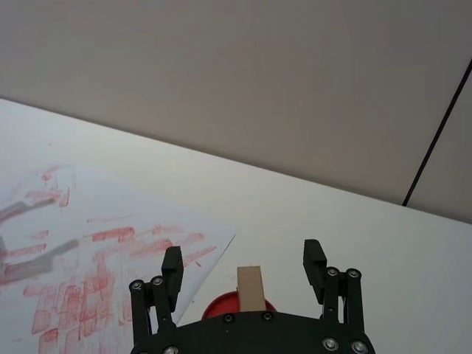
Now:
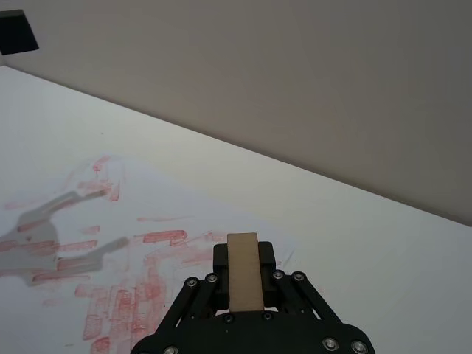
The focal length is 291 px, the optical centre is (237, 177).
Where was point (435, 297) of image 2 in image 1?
[356, 263]
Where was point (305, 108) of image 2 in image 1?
[243, 108]
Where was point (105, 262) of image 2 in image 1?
[54, 263]
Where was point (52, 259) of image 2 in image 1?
[1, 265]
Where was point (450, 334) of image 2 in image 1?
[366, 291]
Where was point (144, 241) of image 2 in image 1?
[93, 240]
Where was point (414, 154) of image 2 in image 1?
[340, 143]
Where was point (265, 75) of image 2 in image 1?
[204, 80]
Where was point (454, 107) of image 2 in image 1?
[365, 99]
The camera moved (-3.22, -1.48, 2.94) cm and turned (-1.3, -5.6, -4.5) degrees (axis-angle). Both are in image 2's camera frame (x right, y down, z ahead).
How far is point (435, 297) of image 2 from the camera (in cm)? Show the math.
Match in image 1: (356, 263)
Lens distortion: small
With the camera's turn undone = (356, 263) rotated by (1.3, 5.6, 4.5) degrees = (382, 270)
Parallax in x = 382 - 435 = -53 px
Pixels from centre = 382 - 237 = 145 px
Depth = (focal length * move right - pixels from centre * move ahead) / parallax = (291 * (-3.22) - 145 * 2.94) / (-53) = (-937.02 - 426.3) / (-53) = -1363.32 / (-53) = 25.7 cm
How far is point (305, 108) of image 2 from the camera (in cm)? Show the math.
Match in image 1: (243, 108)
Lens distortion: small
With the camera's turn undone = (243, 108) rotated by (1.3, 5.6, 4.5) degrees = (277, 102)
Parallax in x = 277 - 305 = -28 px
Pixels from centre = 277 - 237 = 40 px
Depth = (focal length * move right - pixels from centre * move ahead) / parallax = (291 * (-3.22) - 40 * 2.94) / (-28) = (-937.02 - 117.6) / (-28) = -1054.62 / (-28) = 37.7 cm
